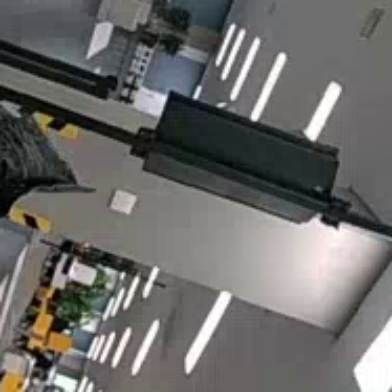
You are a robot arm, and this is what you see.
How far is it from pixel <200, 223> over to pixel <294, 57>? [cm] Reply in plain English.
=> The direct distance between pixel <200, 223> and pixel <294, 57> works out to 378.1 centimeters.
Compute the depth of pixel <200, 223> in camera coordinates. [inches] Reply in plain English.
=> Looking through the camera, pixel <200, 223> is about 100.9 inches away.
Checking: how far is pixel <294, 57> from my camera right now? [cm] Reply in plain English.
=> Pixel <294, 57> is at a depth of 565.3 centimeters.
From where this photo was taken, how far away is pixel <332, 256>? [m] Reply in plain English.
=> From the viewpoint of this photo, pixel <332, 256> is 2.661 meters away.
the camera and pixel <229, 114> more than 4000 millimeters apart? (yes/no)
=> No.
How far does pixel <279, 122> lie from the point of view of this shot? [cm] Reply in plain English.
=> Pixel <279, 122> sits 540.0 centimeters from the camera.
